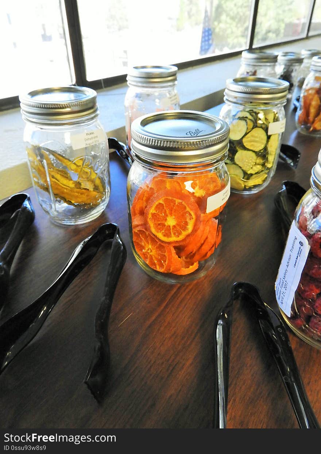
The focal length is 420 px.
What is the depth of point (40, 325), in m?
0.314
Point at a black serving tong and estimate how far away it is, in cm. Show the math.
Pixel: (288, 202)
Endpoints: (285, 236), (292, 181)
Apparent span = √((292 − 285)² + (236 − 181)²) = 55 px
True span ≈ 5.9 cm
Depth = focal length × true span / apparent span = 420 × 5.9 / 55 = 45.1 cm
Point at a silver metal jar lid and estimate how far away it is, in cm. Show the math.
Pixel: (180, 137)
Endpoints: (132, 136), (228, 137)
Apparent span = √((228 − 132)² + (137 − 136)²) = 96 px
True span ≈ 7.2 cm
Depth = focal length × true span / apparent span = 420 × 7.2 / 96 = 31.5 cm
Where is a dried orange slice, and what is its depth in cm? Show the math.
Pixel: (172, 216)
Endpoints: (149, 201), (192, 229)
Apparent span = √((192 − 149)² + (229 − 201)²) = 51 px
True span ≈ 4.0 cm
Depth = focal length × true span / apparent span = 420 × 4.0 / 51 = 32.9 cm
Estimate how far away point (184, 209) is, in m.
0.320
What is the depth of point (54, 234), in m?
0.420
